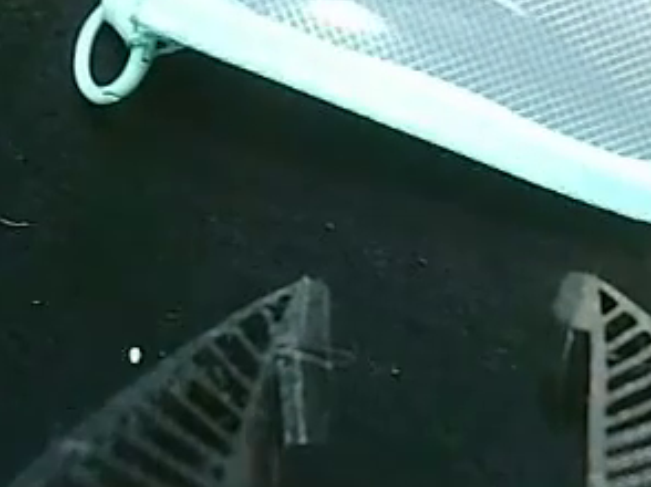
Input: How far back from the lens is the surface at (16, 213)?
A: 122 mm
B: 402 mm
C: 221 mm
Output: C
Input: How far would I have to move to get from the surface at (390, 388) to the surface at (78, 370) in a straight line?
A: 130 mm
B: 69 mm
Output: B
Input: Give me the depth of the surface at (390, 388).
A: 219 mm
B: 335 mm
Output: A
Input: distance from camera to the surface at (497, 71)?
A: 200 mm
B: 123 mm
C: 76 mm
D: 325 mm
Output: A
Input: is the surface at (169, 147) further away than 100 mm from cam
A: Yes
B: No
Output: A
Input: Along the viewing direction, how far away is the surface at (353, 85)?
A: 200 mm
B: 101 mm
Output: A
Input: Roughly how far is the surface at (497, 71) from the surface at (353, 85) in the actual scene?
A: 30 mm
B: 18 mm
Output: A
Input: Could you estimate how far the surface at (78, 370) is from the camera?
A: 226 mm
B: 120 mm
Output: A
